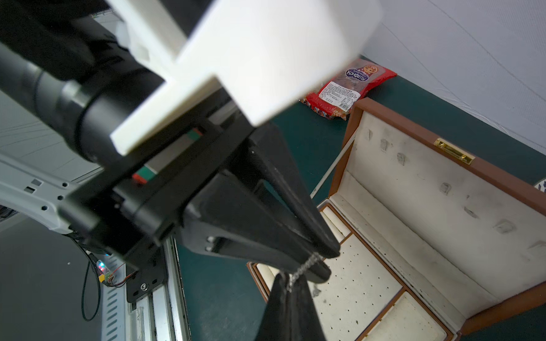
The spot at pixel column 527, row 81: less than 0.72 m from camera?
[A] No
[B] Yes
B
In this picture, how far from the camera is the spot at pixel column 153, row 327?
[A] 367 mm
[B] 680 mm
A
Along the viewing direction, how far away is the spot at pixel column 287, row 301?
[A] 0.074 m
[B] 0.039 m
A
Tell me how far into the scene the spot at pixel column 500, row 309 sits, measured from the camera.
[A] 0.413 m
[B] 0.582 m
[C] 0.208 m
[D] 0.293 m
C
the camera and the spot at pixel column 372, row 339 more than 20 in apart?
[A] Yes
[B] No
B
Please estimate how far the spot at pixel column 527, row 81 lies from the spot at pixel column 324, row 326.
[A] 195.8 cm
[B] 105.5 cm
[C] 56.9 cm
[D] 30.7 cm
C
